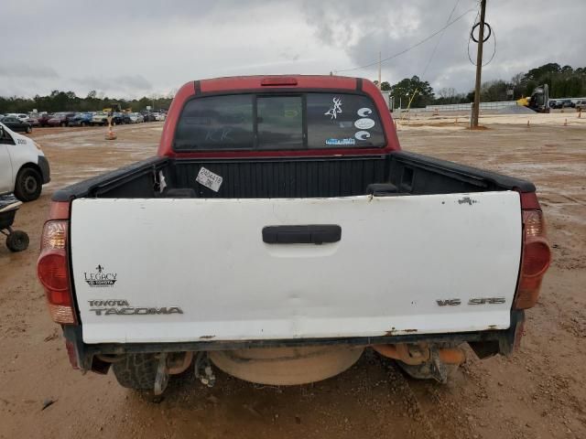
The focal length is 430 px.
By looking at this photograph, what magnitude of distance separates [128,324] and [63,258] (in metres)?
0.40

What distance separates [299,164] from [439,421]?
2.25 meters

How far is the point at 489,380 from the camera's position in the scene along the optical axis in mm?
3016

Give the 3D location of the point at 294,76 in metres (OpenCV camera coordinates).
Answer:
(0.01, -1.25, 3.73)

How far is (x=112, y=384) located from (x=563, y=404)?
305 cm

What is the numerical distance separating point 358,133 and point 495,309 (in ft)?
6.99

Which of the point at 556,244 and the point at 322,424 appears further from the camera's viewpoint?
the point at 556,244

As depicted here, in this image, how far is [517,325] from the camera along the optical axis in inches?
81.0

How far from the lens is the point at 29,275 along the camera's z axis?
16.9 feet

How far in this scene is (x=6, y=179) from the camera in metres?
8.34

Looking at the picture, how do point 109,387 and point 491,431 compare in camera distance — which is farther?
point 109,387

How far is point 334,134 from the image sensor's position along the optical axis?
12.2 ft

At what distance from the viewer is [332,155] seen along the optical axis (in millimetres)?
3773

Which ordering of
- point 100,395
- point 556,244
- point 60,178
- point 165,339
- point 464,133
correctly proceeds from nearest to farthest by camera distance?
point 165,339 → point 100,395 → point 556,244 → point 60,178 → point 464,133

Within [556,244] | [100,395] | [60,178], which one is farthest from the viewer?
[60,178]

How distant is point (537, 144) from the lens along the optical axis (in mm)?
18625

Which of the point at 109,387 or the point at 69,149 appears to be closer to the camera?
the point at 109,387

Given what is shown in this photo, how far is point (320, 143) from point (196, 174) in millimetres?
1119

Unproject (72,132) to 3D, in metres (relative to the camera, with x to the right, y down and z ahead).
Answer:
(-18.77, -7.45, 36.53)

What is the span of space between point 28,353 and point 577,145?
20.7 m

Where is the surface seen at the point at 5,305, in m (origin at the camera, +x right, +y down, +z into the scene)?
(-2.95, 0.88, 4.39)

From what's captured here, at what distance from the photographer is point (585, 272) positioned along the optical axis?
190 inches

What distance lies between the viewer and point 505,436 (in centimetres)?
249
